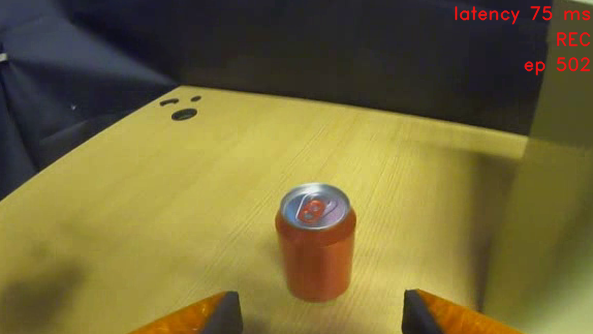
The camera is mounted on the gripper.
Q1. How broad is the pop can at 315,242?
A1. 5.4 cm

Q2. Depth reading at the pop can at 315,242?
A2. 22.8 cm

